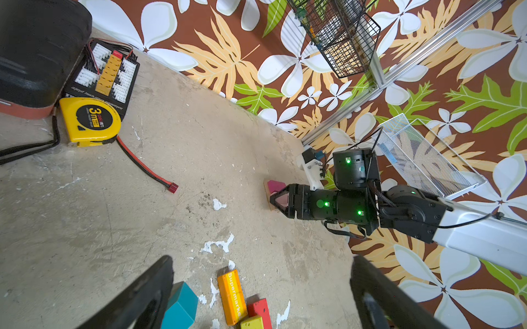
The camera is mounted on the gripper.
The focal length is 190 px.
[INFO] jaw tips to the yellow tape measure seen at (92, 119) forward along the tool axis: 17 cm
[INFO] lateral move to align with the orange block seen at (235, 307): Left: 4 cm
[INFO] shift to point the gripper at the yellow tape measure seen at (92, 119): Left: 21 cm, then up: 3 cm
[INFO] Vertical TCP aim correction toward the orange block seen at (235, 307) (wrist cam): Down
